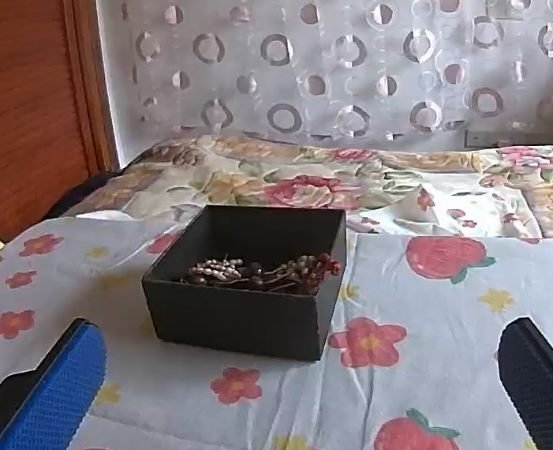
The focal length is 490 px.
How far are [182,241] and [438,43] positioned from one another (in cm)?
189.9

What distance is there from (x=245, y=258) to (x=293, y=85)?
184.7cm

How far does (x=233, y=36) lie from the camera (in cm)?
211.6

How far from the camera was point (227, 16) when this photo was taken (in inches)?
81.85

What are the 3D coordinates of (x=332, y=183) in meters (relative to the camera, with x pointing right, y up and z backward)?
(0.151, 0.111, -1.307)

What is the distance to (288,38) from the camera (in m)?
2.069

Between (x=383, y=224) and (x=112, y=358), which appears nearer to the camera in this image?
(x=112, y=358)

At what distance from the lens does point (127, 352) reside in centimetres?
35.1

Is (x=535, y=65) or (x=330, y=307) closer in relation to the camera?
(x=330, y=307)

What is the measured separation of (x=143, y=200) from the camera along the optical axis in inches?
47.38

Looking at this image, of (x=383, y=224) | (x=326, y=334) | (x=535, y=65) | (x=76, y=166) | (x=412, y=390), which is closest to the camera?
(x=412, y=390)

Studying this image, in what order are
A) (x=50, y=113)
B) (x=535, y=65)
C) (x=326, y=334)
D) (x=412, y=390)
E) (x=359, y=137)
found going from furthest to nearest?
(x=359, y=137) → (x=535, y=65) → (x=50, y=113) → (x=326, y=334) → (x=412, y=390)

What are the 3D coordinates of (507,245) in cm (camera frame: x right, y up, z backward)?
(22.1, -2.2, -43.0)

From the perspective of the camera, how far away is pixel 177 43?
86.11 inches

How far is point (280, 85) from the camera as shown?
7.135ft

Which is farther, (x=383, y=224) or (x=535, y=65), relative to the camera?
(x=535, y=65)

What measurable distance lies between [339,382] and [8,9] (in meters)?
1.190

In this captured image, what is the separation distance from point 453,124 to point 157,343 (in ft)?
6.603

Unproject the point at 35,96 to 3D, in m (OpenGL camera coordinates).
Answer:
(-0.652, 0.332, -1.163)

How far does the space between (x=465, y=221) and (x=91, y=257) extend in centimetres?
83.2

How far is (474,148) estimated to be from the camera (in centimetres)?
209.8

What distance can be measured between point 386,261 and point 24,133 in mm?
1070

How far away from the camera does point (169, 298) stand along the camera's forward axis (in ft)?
1.101
